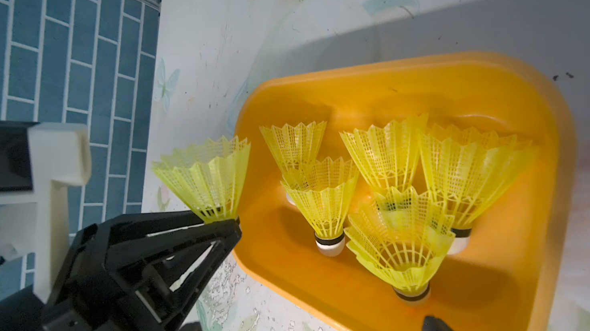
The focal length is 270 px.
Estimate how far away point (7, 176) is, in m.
0.120
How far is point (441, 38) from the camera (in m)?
0.216
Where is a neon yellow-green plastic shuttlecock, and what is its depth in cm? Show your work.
Location: (383, 149)
Endpoints: (384, 127), (398, 189)
Span in the image = sqrt((398 - 384)**2 + (189 - 127)**2) = 64 px
Real span ~ 4.5 cm
Depth = focal length * real span / span in the image = 270 * 4.5 / 64 = 19.0 cm
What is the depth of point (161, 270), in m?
0.167
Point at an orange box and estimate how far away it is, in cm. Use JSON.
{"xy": [492, 286], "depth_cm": 18.2}
